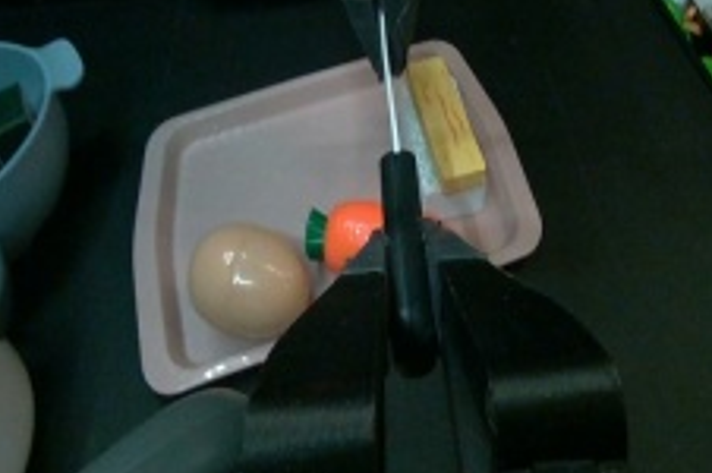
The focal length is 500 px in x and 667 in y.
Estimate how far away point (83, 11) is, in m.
0.485
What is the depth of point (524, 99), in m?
0.391
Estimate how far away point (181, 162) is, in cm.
37.1
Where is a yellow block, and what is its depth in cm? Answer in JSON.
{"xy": [458, 156], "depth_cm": 31.9}
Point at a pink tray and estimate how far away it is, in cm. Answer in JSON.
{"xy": [266, 159], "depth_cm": 37.0}
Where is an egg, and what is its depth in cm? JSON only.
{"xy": [247, 282], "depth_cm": 26.8}
